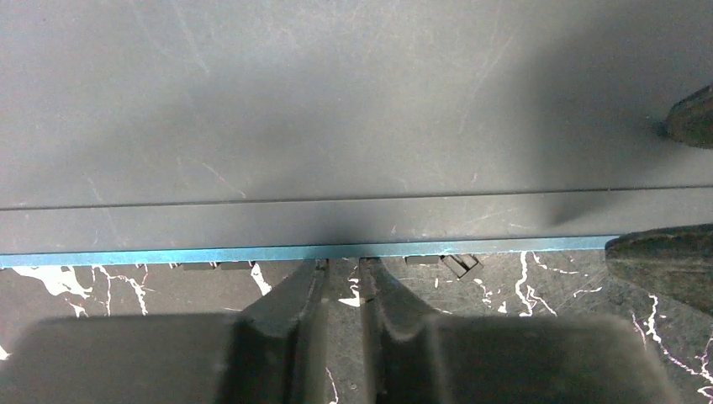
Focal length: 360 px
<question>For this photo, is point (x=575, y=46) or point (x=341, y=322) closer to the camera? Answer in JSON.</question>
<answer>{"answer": "point (x=575, y=46)"}</answer>
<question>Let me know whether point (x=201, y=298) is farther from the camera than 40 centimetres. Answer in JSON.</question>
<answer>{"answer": false}</answer>
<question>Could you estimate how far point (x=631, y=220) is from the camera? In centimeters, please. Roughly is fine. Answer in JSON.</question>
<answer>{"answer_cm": 12}</answer>
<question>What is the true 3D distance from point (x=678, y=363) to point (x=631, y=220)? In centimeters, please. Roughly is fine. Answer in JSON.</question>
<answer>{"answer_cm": 13}</answer>
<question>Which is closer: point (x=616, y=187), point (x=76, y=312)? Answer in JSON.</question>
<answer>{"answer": "point (x=616, y=187)"}</answer>
